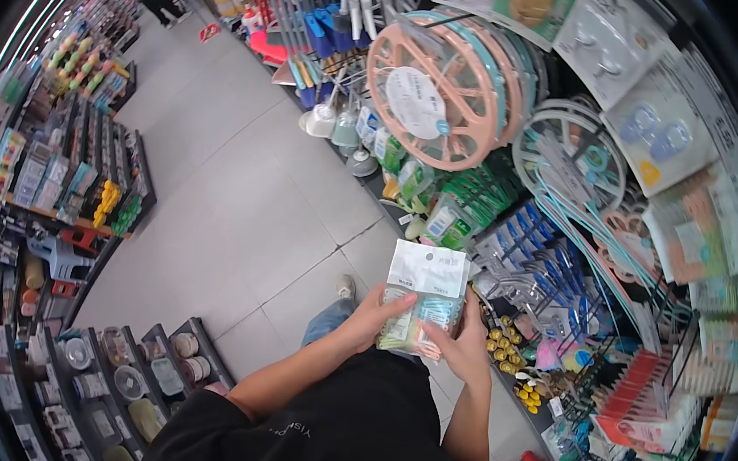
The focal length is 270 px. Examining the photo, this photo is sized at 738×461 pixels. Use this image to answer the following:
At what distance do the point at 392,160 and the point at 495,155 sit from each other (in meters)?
0.36

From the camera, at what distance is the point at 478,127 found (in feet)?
1.39

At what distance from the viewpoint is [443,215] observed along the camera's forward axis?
2.708 feet

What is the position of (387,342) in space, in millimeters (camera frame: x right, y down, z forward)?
(28, 164, 377)

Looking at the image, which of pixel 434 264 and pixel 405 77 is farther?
pixel 405 77

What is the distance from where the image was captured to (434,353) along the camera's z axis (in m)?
0.36

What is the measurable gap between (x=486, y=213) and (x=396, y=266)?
46.3cm

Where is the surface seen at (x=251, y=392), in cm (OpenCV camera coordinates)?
(-18.1, 24.8, 33.9)

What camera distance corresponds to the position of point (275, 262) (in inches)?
65.85

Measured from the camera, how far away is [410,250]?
375 millimetres

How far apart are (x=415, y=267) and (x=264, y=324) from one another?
1426 mm

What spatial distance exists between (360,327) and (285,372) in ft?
0.44

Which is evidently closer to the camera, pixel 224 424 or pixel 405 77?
pixel 224 424

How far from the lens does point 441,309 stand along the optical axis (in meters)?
0.35

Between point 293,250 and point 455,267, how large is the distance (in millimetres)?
1432

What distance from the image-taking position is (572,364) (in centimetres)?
69.7

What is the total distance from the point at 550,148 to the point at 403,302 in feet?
0.91

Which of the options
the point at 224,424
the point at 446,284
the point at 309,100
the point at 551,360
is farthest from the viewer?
the point at 309,100

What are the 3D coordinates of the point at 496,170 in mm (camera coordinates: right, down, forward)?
(403, -193, 785)

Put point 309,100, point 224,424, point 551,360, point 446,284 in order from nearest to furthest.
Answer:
point 224,424 < point 446,284 < point 551,360 < point 309,100

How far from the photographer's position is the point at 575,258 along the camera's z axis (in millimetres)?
663

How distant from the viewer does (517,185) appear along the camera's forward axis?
786 mm

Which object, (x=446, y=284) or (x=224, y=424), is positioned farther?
(x=446, y=284)
